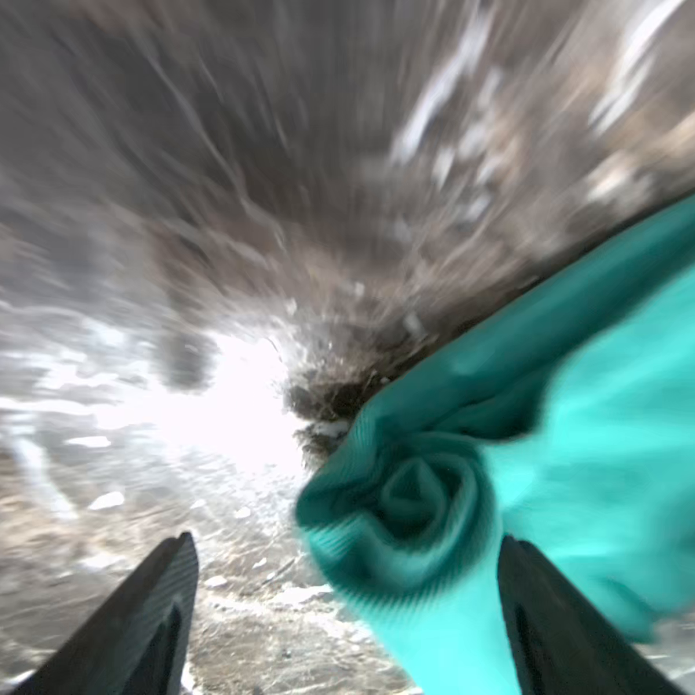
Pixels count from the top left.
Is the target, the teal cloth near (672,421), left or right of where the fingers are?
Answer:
right
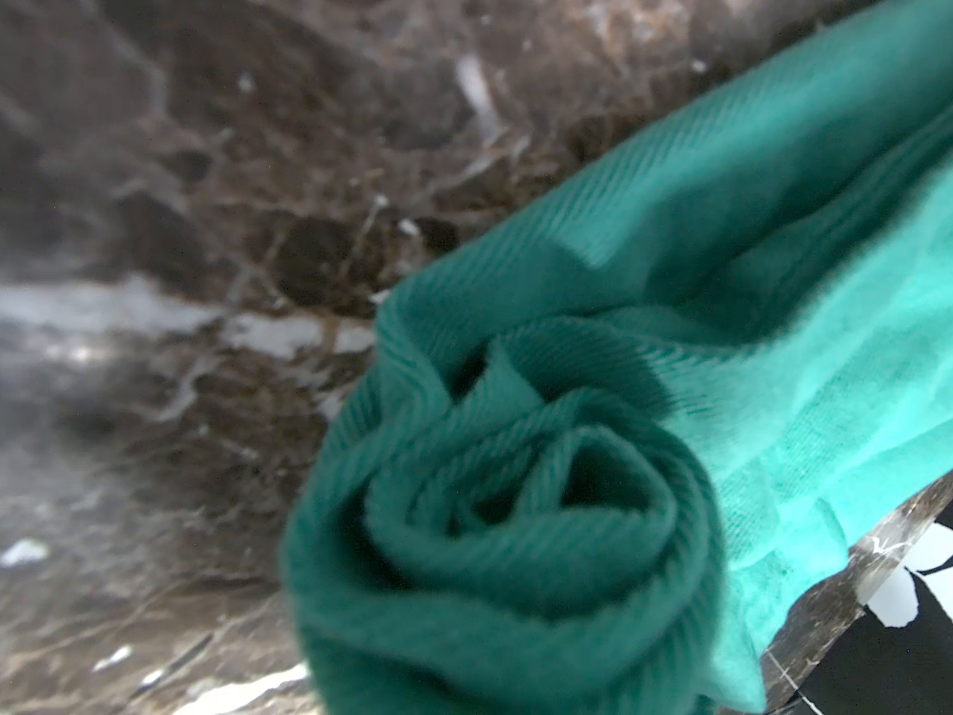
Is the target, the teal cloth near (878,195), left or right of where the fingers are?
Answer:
right
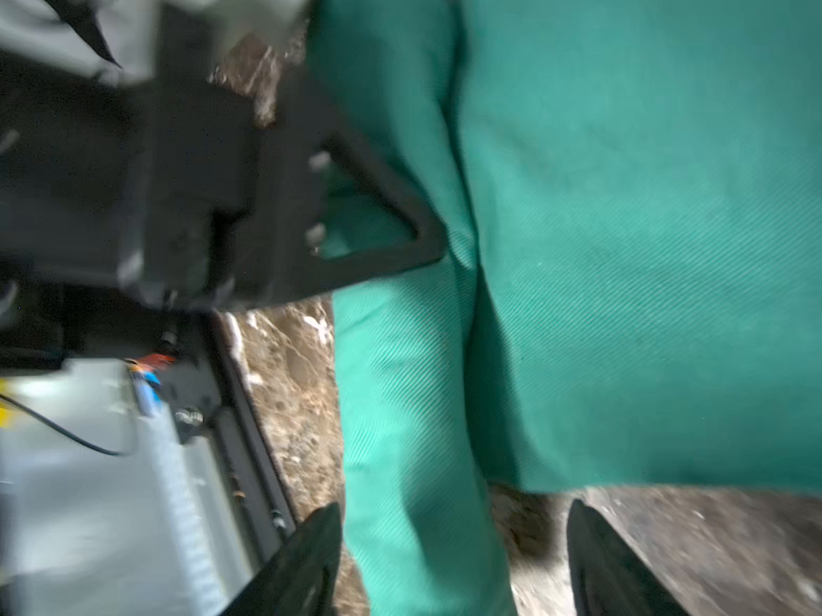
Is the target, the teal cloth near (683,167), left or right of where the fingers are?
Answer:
right
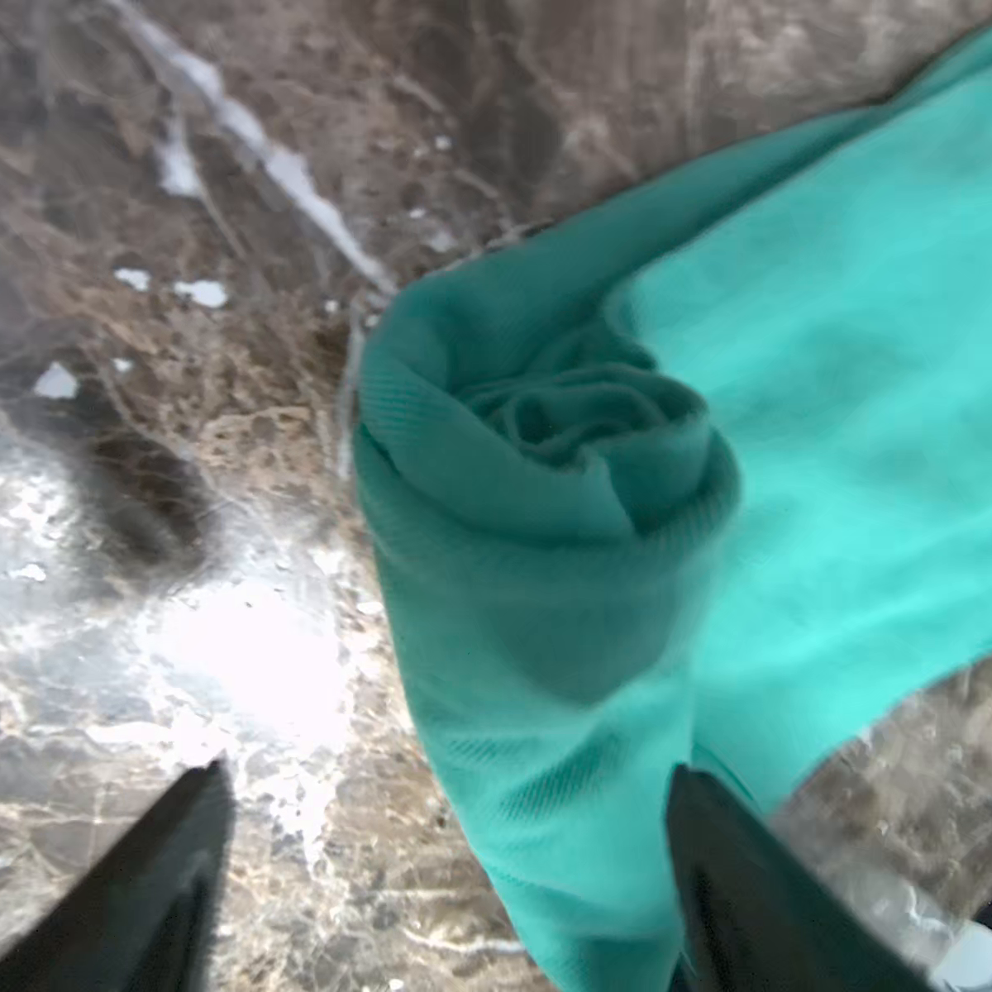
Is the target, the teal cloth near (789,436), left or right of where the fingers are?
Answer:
right
